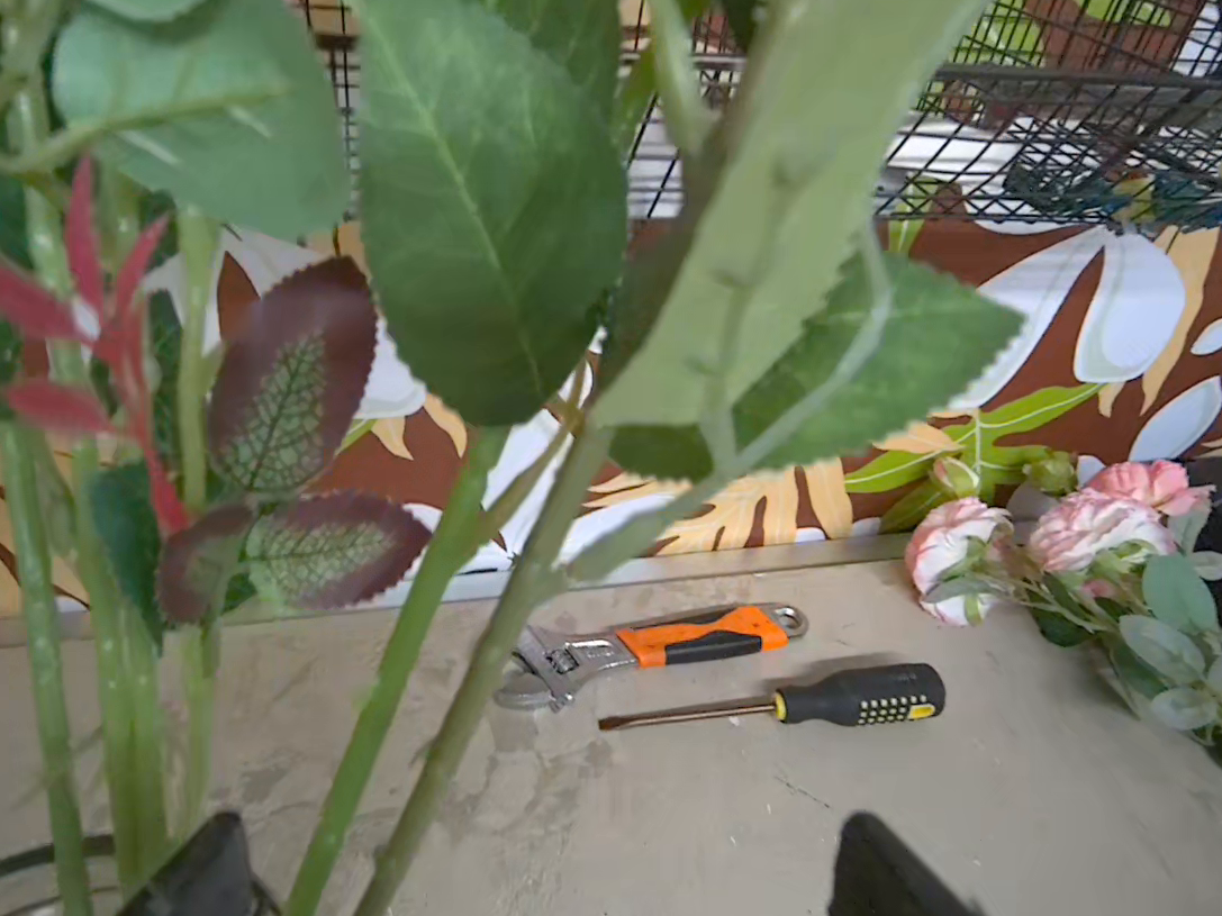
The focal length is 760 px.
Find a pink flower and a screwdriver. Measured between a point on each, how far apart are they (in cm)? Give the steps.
Pink flower: at (1100, 520), depth ≈ 44.2 cm
Screwdriver: at (875, 695), depth ≈ 40.9 cm
Gap across the image ≈ 16.9 cm
Depth gap = 44.2 − 40.9 = 3.3 cm
Total distance = √(gap across the image² + depth gap²) = √(16.9² + 3.3²) = 17.2 cm
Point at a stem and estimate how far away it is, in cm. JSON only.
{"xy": [462, 531], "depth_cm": 10.7}
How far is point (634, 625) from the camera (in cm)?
45.2
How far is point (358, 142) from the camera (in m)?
0.08
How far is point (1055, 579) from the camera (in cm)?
45.2
